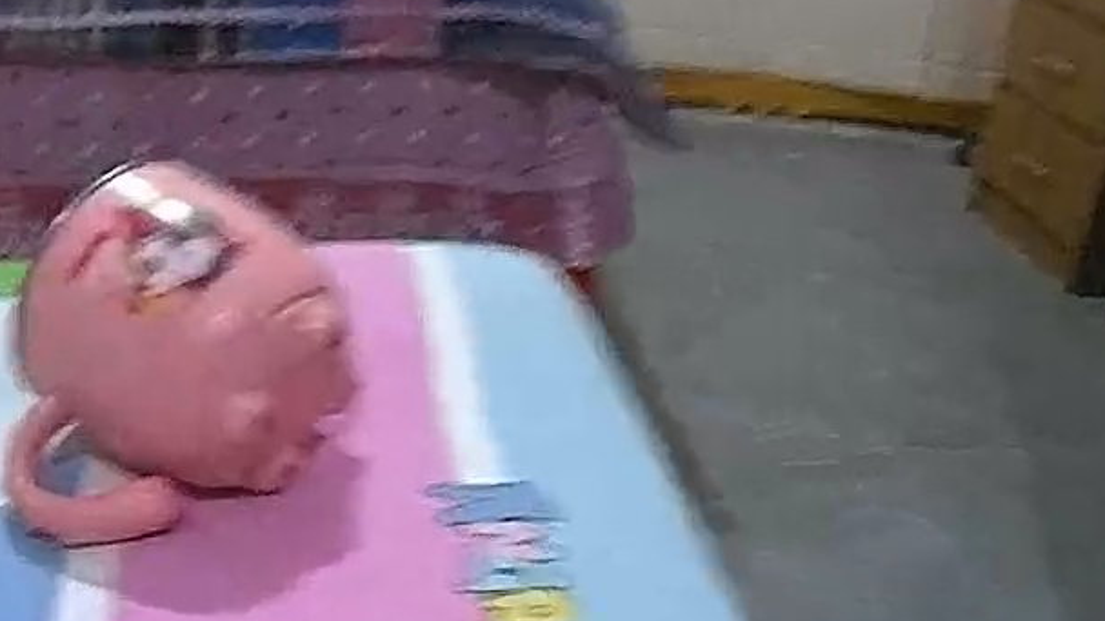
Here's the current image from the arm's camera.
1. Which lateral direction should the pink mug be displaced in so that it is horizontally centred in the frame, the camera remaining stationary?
Right.
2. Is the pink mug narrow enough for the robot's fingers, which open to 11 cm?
Yes.
